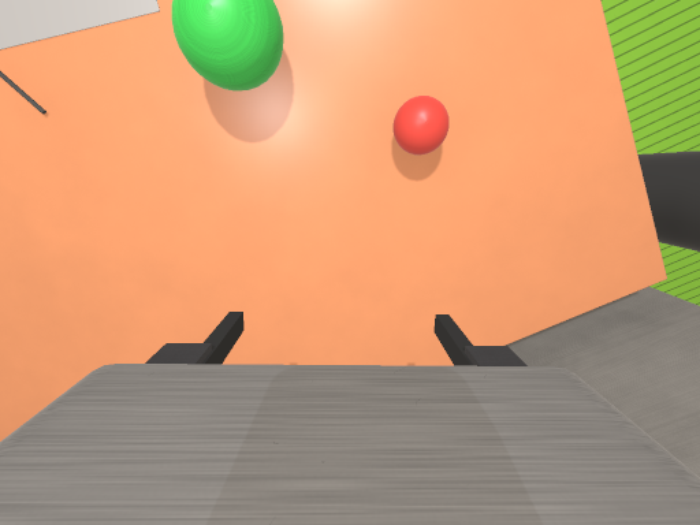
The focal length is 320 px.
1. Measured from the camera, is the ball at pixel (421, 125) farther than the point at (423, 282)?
no
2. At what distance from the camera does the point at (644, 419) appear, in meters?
about 0.222 m
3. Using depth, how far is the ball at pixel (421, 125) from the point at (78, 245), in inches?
about 11.8 in
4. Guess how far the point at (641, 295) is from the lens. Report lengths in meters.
about 0.323 m
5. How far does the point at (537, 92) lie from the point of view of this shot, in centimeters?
about 24.7 cm
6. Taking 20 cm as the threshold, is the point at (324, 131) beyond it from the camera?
yes
